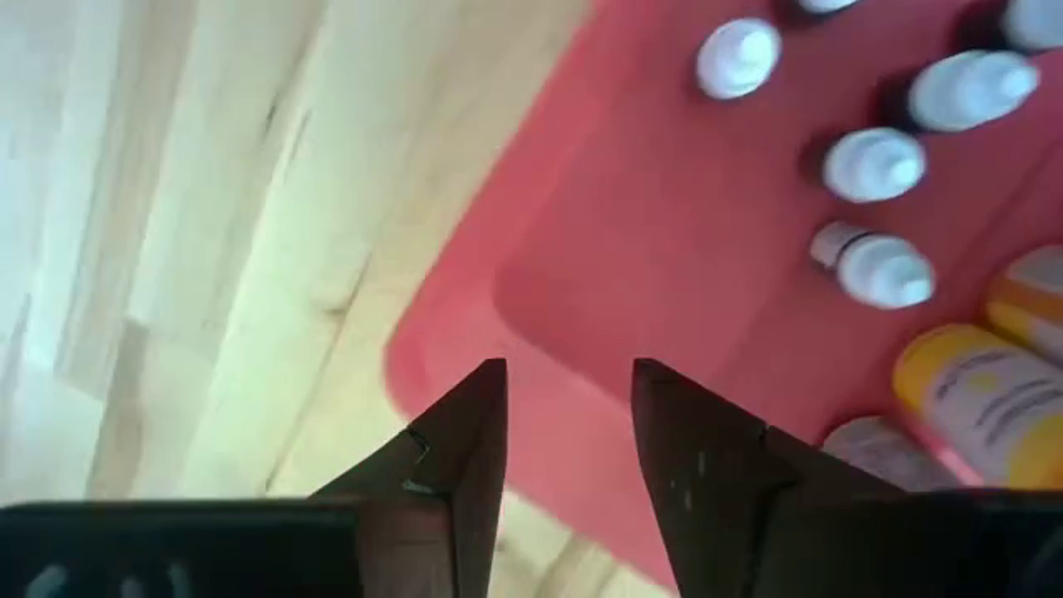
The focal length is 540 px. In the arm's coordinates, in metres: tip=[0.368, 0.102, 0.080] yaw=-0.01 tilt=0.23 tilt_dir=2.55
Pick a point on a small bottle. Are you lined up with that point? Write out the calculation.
Small bottle: pixel (884, 271)
Where the gripper would land: (606, 294)
Gap right in the picture ~ 0.072 m
Gap up in the picture ~ 0.018 m
Picture right, in the arm's axes = (cos(yaw), sin(yaw)) = (cos(-0.01), sin(-0.01)) = (1.000, -0.010)
Picture up, in the arm's axes = (-sin(yaw), cos(yaw)) = (0.010, 1.000)
Move = gap right * picture right + gap up * picture up = 0.072 * (1.000, -0.010) + 0.018 * (0.010, 1.000) = (0.072, 0.017) m
New position = tip + move = (0.368, 0.102) + (0.072, 0.017) = (0.440, 0.119) m
Length of the move = sqrt(0.072**2 + 0.017**2) = 0.074 m
Lined up (within 0.02 m)? 0.074 >= 0.02, so no
